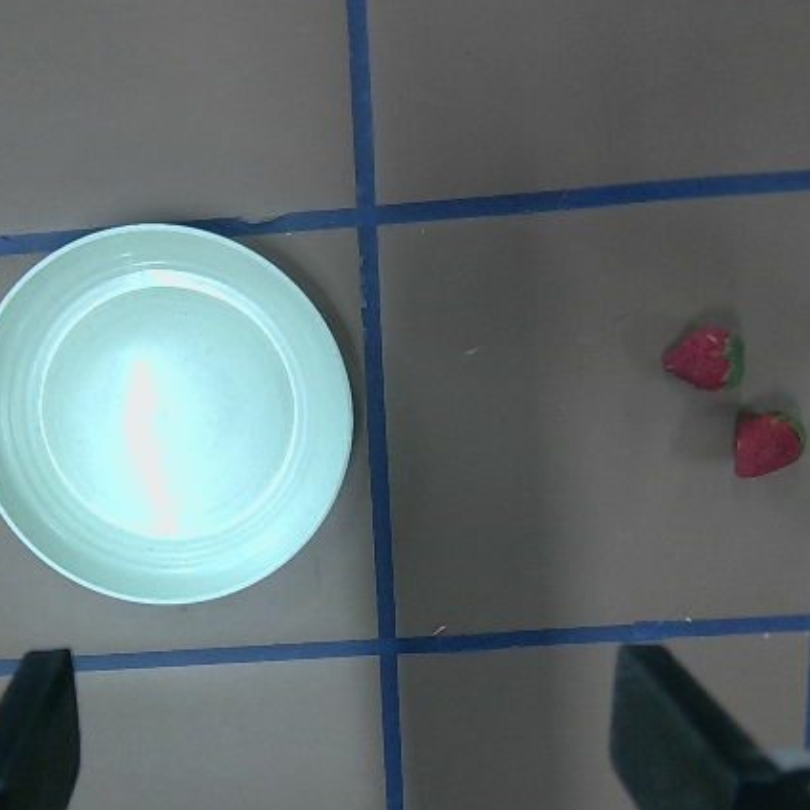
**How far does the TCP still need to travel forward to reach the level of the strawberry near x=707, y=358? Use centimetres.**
29.6 centimetres in the pointing direction.

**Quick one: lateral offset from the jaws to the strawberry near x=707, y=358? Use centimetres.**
19.3 centimetres right.

